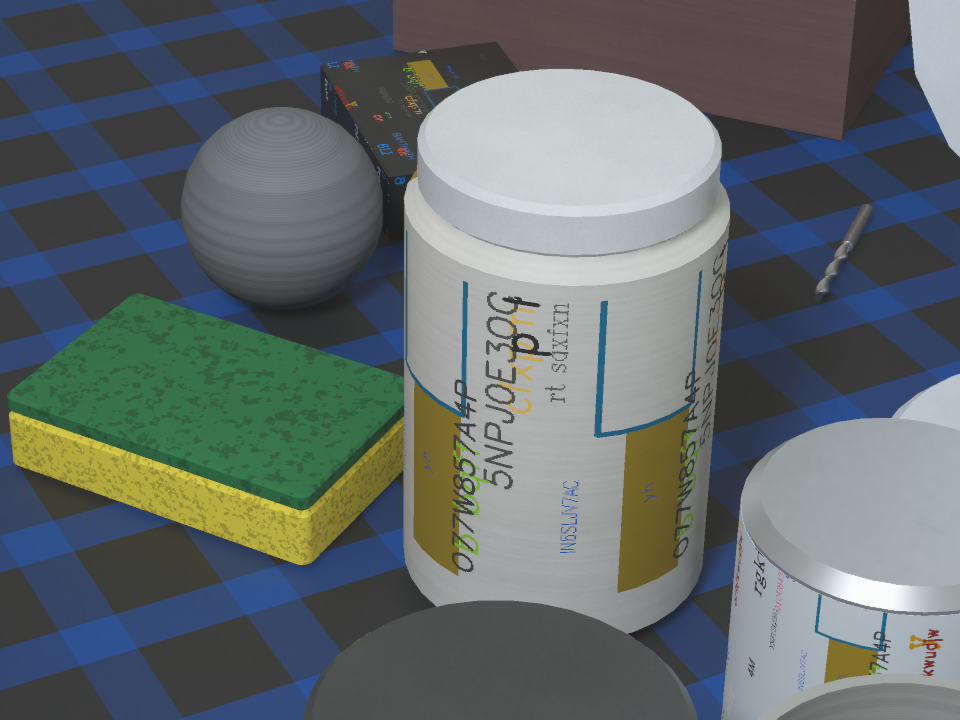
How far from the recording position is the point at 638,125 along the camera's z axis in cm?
68.9

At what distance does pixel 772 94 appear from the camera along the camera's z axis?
3.226 feet

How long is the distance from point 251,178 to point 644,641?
20.8 centimetres

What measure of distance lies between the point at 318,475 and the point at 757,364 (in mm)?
174

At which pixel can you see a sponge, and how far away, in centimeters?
(213, 427), 77.0 centimeters

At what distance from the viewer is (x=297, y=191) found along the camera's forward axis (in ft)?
2.736

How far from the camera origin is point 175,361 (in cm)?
80.0

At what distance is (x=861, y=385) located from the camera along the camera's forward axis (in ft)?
2.769

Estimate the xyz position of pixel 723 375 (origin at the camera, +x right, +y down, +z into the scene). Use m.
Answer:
(0.079, 0.005, 0.847)

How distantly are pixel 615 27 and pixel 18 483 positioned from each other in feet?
1.062

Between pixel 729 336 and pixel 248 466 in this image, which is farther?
pixel 729 336

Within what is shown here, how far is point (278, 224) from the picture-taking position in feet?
2.735

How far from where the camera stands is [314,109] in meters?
0.997

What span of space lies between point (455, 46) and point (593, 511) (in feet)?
1.212

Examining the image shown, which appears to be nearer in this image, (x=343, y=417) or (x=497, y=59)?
(x=343, y=417)

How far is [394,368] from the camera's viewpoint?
848 millimetres

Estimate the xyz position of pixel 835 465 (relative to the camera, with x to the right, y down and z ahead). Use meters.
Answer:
(0.083, 0.025, 0.615)

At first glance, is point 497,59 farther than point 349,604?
Yes

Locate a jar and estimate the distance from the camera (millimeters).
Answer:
[562, 344], 669 millimeters
